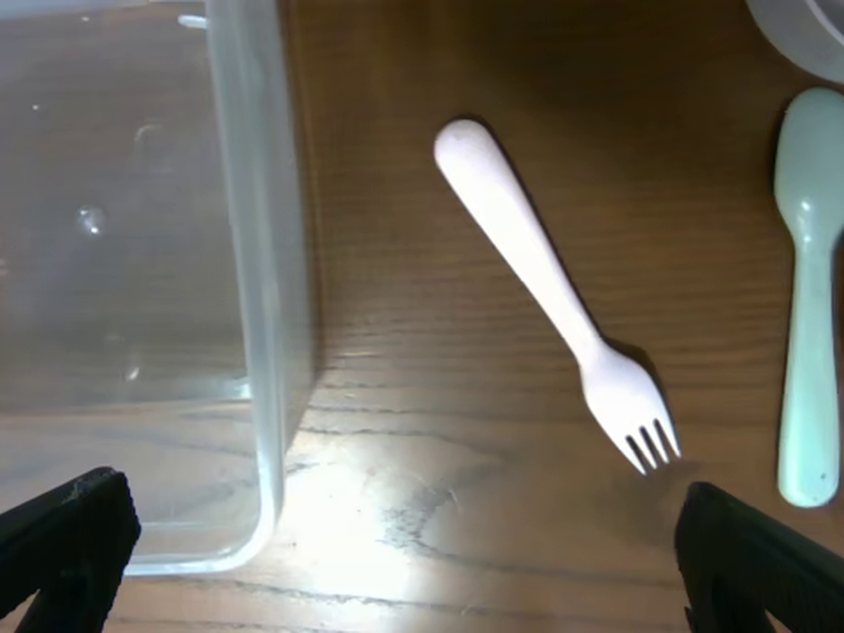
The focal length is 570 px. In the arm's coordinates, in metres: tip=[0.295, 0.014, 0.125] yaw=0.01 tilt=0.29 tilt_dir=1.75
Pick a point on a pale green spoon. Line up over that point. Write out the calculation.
Pale green spoon: at (816, 264)
Spot straight below the gripper: (416, 352)
Gap right in the picture ≈ 0.149 m
Gap up in the picture ≈ 0.039 m
Picture right, in the arm's axes = (cos(yaw), sin(yaw)) = (cos(0.01), sin(0.01)) = (1.000, 0.010)
Picture up, in the arm's axes = (-sin(yaw), cos(yaw)) = (-0.010, 1.000)
Move = gap right × picture right + gap up × picture up = 0.149 × (1.000, 0.010) + 0.039 × (-0.010, 1.000) = (0.149, 0.040) m
Target = tip + move = (0.295, 0.014) + (0.149, 0.040) = (0.444, 0.054) m
Distance to move = √(0.149² + 0.040²) = 0.154 m
Lined up already (within 0.02 m)? 0.154 ≥ 0.02, so no
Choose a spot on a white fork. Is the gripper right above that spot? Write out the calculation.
White fork: at (554, 289)
Spot straight below the gripper: (416, 352)
Gap right in the picture ≈ 0.053 m
Gap up in the picture ≈ 0.027 m
Picture right, in the arm's axes = (cos(yaw), sin(yaw)) = (cos(0.01), sin(0.01)) = (1.000, 0.010)
Picture up, in the arm's axes = (-sin(yaw), cos(yaw)) = (-0.010, 1.000)
Move = gap right × picture right + gap up × picture up = 0.053 × (1.000, 0.010) + 0.027 × (-0.010, 1.000) = (0.053, 0.028) m
Target = tip + move = (0.295, 0.014) + (0.053, 0.028) = (0.348, 0.042) m
Distance to move = √(0.053² + 0.028²) = 0.060 m
Lined up (within 0.02 m)? 0.060 ≥ 0.02, so no
